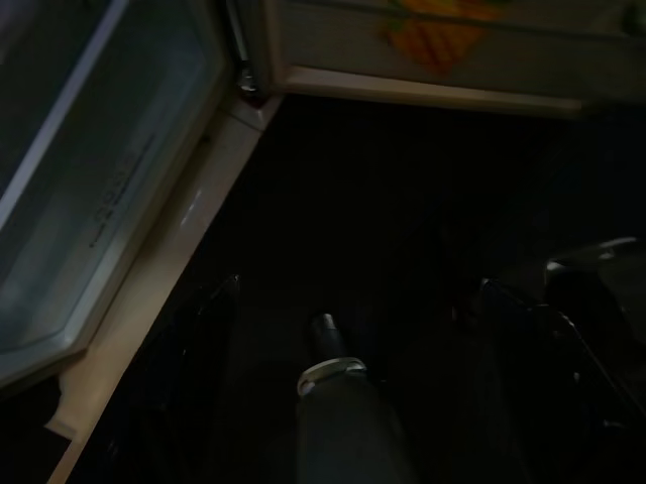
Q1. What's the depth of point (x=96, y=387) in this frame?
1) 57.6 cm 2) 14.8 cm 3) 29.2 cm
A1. 1

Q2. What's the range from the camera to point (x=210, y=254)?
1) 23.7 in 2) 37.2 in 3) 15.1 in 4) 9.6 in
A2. 1

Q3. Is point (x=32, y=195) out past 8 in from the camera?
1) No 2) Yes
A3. 2

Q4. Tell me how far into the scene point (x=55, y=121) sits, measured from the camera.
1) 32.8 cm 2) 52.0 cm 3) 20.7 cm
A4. 1

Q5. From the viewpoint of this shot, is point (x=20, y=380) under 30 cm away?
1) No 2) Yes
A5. 1

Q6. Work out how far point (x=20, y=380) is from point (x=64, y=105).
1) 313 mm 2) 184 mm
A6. 1

